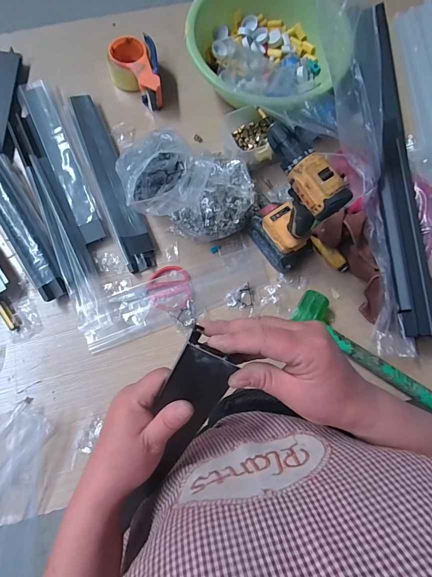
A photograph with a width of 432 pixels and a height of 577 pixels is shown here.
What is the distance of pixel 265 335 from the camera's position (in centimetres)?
24.0

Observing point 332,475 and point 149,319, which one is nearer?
point 332,475

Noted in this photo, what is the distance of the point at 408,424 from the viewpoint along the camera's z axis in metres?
0.271

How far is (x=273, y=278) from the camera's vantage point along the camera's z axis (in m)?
0.670

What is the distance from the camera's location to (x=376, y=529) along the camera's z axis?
7.48 inches

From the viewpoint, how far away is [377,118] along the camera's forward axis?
1.861ft

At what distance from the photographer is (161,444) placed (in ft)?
0.946

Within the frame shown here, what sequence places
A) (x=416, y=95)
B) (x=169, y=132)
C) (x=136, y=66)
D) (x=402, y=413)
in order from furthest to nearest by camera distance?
1. (x=416, y=95)
2. (x=136, y=66)
3. (x=169, y=132)
4. (x=402, y=413)

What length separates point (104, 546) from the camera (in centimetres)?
27.1

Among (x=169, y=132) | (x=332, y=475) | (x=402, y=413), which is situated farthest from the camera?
(x=169, y=132)

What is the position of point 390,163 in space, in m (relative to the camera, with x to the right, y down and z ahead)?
(0.349, -0.250, 0.650)

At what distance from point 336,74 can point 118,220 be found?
1.521 ft

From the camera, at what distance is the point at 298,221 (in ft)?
1.701

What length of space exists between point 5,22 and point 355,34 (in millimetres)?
2189

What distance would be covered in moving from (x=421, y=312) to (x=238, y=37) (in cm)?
73.5

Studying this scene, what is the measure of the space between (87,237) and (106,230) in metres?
0.041

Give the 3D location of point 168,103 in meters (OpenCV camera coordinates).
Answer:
(-0.110, -0.429, 0.754)

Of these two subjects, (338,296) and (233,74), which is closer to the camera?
(338,296)

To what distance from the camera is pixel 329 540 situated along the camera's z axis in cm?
18.9

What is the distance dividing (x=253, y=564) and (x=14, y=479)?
0.548 m

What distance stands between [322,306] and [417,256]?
0.198 m

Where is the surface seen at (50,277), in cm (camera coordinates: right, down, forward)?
(-31.2, -2.0, 61.3)
